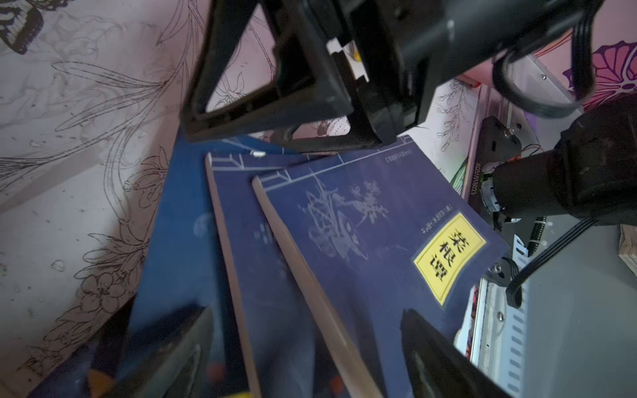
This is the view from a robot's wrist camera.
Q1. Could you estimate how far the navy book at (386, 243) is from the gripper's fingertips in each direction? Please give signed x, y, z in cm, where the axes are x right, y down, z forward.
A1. (5.2, -2.1, 4.9)

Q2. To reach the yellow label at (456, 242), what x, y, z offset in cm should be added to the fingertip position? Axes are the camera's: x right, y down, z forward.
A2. (11.5, -1.7, 7.4)

